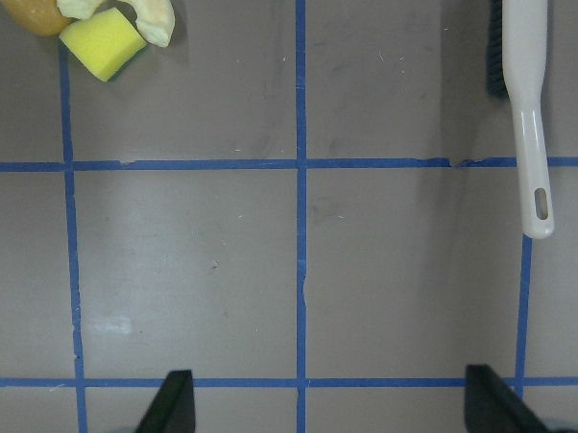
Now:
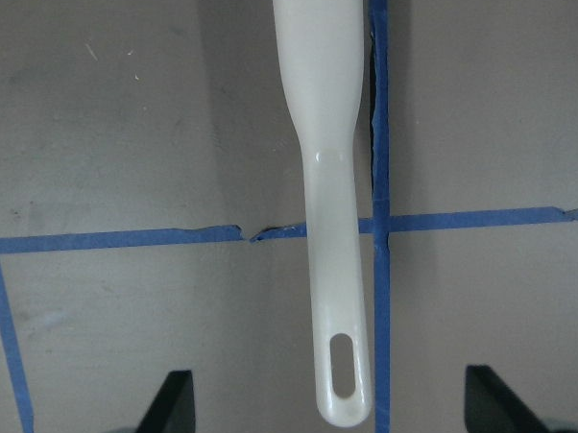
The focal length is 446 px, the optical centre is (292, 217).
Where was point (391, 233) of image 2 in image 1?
hidden
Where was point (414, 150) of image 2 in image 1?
[551, 118]
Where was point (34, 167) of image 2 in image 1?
[337, 118]
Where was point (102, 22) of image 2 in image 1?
[389, 42]
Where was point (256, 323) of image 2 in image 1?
[452, 219]
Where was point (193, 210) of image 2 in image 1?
[423, 148]
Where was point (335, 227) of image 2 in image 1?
[535, 136]
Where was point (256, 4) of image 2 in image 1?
[471, 37]
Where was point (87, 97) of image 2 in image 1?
[374, 81]
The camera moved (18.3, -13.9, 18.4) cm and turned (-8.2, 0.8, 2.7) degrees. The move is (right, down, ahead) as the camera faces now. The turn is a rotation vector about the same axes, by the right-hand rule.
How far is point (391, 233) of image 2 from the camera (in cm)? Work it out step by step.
Same point in image 1: hidden, so can't triangulate
Depth ≈ 26.7 cm
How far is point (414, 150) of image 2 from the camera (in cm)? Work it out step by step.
Same point in image 1: (551, 118)
Lens distortion: small
Corrected for the turn = (551, 118) rotated by (8.2, -0.8, -2.7) degrees = (548, 37)
Parallax in x = 548 - 414 = 134 px
Pixels from centre = 548 - 292 = 256 px
Depth = (focal length * move right - pixels from centre * move ahead) / parallax = (446 * 18.3 - 256 * 18.4) / 134 = (8161.8 - 4710.4) / 134 = 3451.4 / 134 = 25.8 cm
